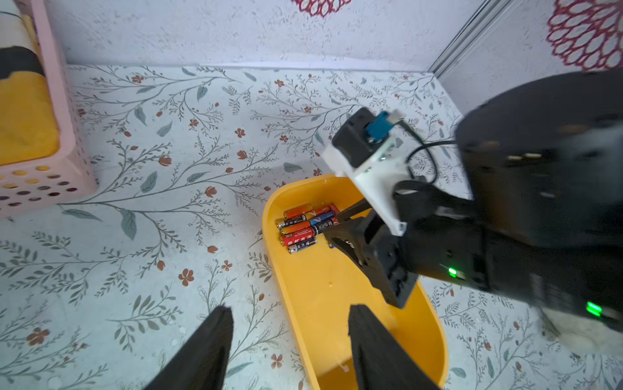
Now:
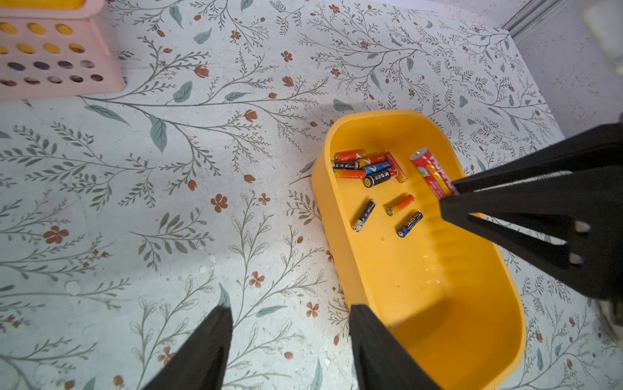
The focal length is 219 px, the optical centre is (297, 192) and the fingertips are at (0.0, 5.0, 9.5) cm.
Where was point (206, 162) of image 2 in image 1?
[173, 242]
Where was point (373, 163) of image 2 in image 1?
[319, 215]
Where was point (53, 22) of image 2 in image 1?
[33, 166]
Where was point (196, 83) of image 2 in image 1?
[160, 172]
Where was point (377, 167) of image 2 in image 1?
[321, 218]
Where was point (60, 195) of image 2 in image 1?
[41, 297]
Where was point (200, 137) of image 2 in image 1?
[166, 220]
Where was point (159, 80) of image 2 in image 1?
[127, 175]
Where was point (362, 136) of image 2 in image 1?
[306, 196]
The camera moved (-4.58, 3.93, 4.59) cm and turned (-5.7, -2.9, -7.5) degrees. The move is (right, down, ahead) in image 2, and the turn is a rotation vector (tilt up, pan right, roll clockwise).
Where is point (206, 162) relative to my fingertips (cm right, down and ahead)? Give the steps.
Match in image 1: (173, 242)
Lens distortion: small, but non-square pixels can throw off triangulation
Depth ≈ 22.8 cm
Right of the camera ≈ -9.4 cm
Down from the camera ≈ -2.9 cm
Offset = (right, down, depth) - fingertips = (-9.4, -2.9, 22.8) - (0.0, 5.0, 9.5) = (-9.4, -7.9, 13.3) cm
Between the fingers? no
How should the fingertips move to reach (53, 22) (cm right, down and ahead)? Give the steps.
Match in image 1: (33, 166)
Lens distortion: small, but non-square pixels can throw off triangulation
Depth ≈ 14.6 cm
Right of the camera ≈ -16.4 cm
Down from the camera ≈ -10.7 cm
Offset = (right, down, depth) - fingertips = (-16.4, -10.7, 14.6) - (0.0, 5.0, 9.5) = (-16.4, -15.7, 5.1) cm
Between the fingers? no
